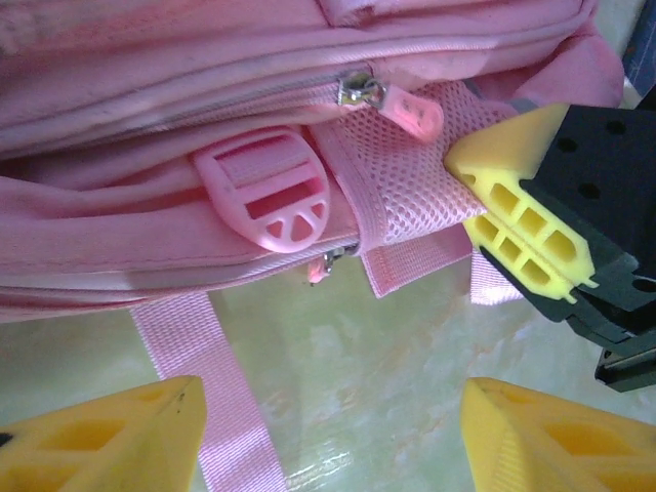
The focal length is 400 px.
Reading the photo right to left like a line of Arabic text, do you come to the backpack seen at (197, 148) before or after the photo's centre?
after
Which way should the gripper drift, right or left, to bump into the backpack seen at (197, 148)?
left
